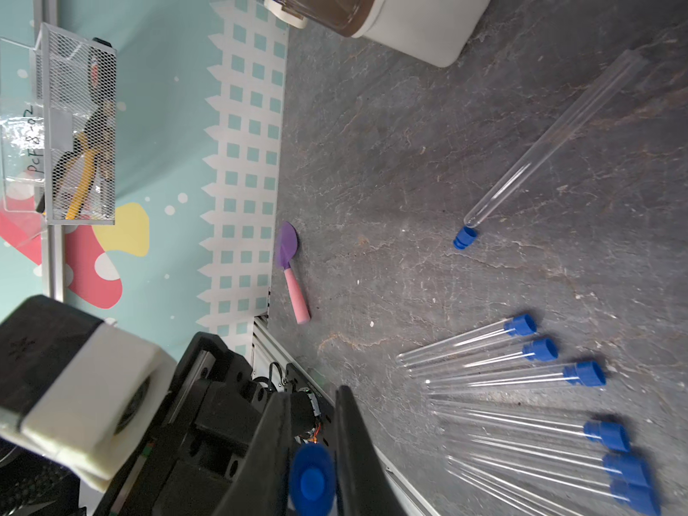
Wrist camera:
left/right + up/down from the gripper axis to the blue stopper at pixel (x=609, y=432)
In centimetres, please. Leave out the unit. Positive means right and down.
+20.4, +10.4
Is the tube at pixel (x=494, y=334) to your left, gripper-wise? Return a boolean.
false
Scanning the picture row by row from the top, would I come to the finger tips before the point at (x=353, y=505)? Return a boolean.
true
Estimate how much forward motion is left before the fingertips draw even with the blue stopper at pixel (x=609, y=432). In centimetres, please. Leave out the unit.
6.4
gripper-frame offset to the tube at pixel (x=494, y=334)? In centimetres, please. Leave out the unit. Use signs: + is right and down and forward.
+17.1, +9.8, +14.7
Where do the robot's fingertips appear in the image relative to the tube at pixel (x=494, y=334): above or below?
below
